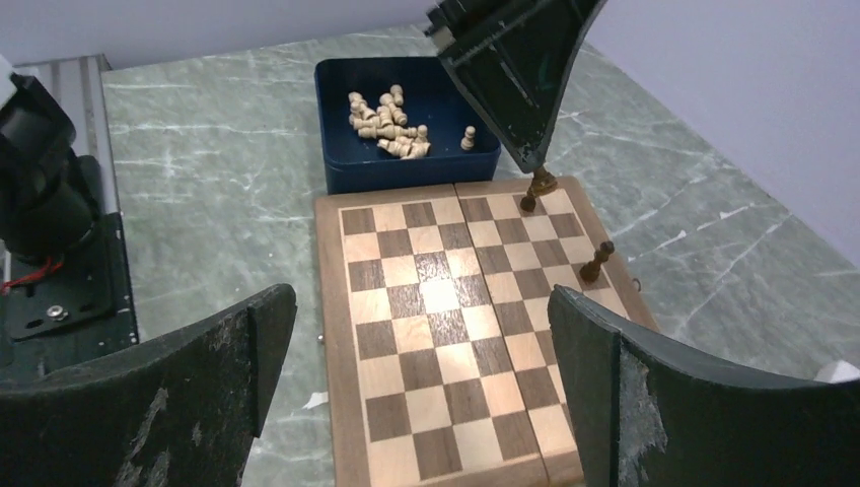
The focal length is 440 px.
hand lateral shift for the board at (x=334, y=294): 3.3 inches left
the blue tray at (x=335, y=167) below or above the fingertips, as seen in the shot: above
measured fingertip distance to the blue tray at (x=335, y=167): 11.9 inches
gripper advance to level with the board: 4.9 inches
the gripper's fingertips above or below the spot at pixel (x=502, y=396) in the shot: above
